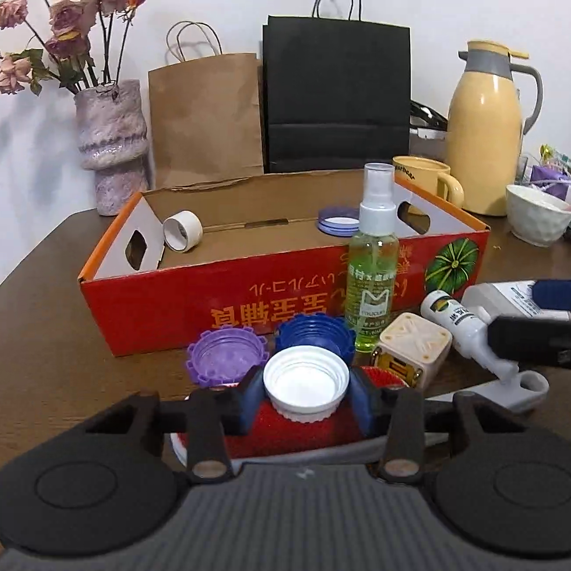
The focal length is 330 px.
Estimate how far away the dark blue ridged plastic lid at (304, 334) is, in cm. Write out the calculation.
Actual span ~ 5.3 cm
Endpoints: (277, 330), (354, 342)
Span in the image = sqrt((354 - 277)**2 + (342 - 330)**2) = 78 px
Distance from the camera = focal length * actual span / span in the image = 330 * 5.3 / 78 = 22.4 cm
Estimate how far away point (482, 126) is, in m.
0.43
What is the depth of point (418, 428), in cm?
7.6
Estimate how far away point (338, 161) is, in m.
0.54
